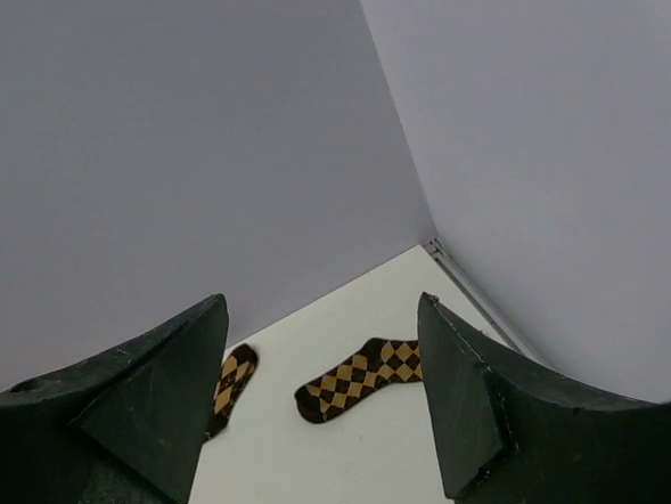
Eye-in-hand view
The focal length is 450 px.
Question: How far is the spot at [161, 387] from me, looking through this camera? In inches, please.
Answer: 3.7

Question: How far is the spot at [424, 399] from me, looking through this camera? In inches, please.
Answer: 26.8

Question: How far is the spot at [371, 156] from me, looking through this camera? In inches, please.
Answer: 31.5

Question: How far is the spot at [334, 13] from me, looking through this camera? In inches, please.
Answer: 25.6

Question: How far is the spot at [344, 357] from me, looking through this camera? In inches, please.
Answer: 31.3

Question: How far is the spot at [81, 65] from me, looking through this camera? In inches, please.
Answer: 23.1

